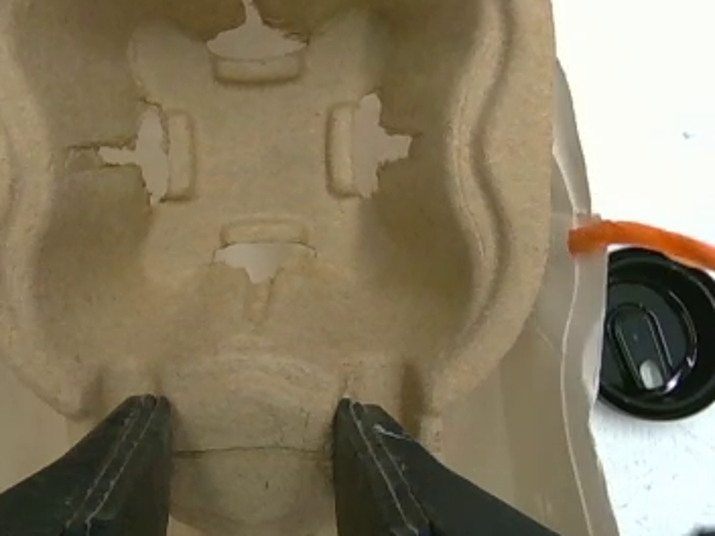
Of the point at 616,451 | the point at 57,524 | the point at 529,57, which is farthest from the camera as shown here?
the point at 616,451

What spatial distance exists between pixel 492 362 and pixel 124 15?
98 mm

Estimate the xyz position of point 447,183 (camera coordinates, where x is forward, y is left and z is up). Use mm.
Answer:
(144, -15, 15)

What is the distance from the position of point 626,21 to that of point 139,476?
448 millimetres

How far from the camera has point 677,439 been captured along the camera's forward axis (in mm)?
441

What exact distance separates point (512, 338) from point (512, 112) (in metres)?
0.039

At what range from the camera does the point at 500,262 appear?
5.64 inches

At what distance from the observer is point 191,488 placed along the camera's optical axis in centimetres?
14.4

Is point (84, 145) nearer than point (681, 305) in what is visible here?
Yes

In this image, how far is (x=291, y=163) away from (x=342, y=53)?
0.085 ft

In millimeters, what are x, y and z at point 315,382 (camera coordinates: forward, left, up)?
(145, 8, -21)

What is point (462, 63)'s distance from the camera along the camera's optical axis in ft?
0.466

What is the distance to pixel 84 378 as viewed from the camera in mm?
146

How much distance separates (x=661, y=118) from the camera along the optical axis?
47.3 cm

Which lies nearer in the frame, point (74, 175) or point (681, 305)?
point (74, 175)

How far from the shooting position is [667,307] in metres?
0.446

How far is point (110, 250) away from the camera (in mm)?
164

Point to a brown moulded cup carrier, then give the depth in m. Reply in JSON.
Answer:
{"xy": [250, 72], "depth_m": 0.171}
